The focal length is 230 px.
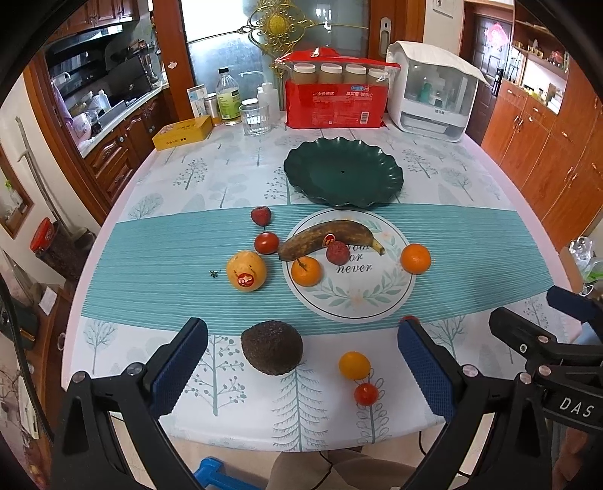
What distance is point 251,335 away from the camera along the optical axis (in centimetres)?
23.0

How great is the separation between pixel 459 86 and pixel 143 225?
916 millimetres

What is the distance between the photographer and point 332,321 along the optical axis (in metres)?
0.29

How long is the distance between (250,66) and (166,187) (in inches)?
20.21

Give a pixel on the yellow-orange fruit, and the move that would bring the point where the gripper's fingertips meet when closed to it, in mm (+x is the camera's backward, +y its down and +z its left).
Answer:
[246, 271], offset (-146, -15, 65)

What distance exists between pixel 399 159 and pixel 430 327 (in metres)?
0.41

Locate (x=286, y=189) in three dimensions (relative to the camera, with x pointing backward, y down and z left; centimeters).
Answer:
(-43.6, -12.7, 2.5)

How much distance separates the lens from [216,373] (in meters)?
0.25

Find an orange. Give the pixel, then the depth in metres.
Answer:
(415, 258), 0.299 metres

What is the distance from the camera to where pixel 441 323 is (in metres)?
0.27

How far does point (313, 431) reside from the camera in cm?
20.8

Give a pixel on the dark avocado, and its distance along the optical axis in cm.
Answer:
(271,347), 22.0 cm

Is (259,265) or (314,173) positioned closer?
(259,265)

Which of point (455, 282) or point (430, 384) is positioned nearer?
point (430, 384)

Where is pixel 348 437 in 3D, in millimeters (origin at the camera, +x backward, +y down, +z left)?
(-201, 209, -56)

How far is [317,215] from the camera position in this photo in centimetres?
39.3

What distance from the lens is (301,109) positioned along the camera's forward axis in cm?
53.4

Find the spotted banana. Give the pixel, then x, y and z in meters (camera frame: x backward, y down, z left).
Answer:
(332, 239), at (-0.333, -0.023, -0.046)

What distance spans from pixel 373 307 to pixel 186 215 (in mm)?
371

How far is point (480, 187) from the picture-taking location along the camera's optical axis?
1.476 ft

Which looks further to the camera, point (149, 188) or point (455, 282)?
point (149, 188)

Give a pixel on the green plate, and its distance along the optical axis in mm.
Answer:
(377, 188), 424 mm
